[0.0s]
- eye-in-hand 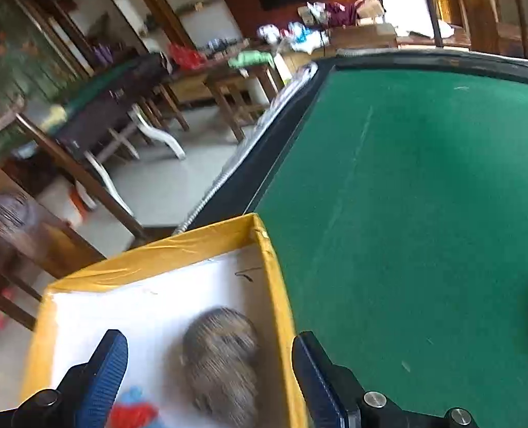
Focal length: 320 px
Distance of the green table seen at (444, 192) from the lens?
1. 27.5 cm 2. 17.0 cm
1. 27.5 cm
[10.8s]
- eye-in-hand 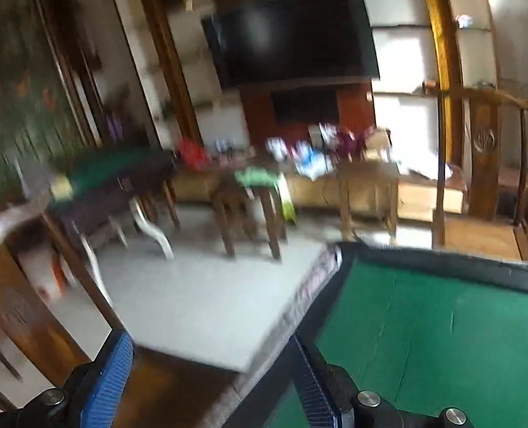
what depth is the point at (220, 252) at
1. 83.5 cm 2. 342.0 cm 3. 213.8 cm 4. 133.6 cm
3. 213.8 cm
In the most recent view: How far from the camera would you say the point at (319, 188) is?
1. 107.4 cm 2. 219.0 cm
2. 219.0 cm
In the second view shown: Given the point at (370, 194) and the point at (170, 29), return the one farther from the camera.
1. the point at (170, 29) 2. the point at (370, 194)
1. the point at (170, 29)
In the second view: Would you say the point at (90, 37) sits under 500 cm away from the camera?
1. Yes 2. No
1. Yes
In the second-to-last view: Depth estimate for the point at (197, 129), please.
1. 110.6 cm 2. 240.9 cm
2. 240.9 cm
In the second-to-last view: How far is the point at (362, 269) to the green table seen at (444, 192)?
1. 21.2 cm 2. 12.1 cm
2. 12.1 cm
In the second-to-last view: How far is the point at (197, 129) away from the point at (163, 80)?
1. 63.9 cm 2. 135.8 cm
1. 63.9 cm
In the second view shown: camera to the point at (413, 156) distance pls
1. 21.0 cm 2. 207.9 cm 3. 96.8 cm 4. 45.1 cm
2. 207.9 cm
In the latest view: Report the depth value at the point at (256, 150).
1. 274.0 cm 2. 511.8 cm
1. 274.0 cm
